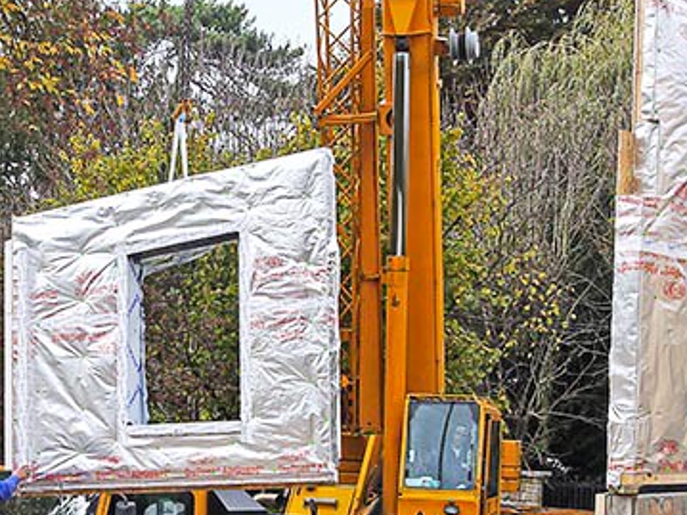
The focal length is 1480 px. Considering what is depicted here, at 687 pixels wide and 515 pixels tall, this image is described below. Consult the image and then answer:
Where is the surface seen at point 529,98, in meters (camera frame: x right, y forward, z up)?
(3.38, 27.34, 2.89)

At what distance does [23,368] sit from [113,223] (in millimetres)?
1254

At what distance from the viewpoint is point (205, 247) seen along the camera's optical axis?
35.0 ft

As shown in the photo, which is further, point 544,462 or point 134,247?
point 544,462

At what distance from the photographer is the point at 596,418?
2646cm

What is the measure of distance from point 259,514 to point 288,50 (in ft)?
78.6

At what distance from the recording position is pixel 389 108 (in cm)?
1553

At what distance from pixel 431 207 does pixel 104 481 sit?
5.89 metres

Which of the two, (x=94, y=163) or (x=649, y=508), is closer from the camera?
(x=649, y=508)

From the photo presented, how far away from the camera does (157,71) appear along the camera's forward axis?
95.0 ft

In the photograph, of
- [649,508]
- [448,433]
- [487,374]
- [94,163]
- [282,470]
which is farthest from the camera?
[487,374]

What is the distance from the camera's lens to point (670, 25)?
8.96 m

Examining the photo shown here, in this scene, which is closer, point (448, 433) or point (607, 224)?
point (448, 433)

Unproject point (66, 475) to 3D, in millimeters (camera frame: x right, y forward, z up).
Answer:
(-2011, 10557, -1580)

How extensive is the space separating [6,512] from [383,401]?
175 inches

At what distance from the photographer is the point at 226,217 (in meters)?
10.3

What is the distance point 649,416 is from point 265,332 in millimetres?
2703

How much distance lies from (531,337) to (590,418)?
99.1 inches

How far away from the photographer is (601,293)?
86.5ft

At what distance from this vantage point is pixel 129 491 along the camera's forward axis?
1047 centimetres

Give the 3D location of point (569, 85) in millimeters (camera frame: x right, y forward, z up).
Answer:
(4075, 27135, 3105)

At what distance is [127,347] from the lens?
10.6m

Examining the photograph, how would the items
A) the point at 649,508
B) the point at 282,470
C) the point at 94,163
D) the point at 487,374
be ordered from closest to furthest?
the point at 649,508, the point at 282,470, the point at 94,163, the point at 487,374
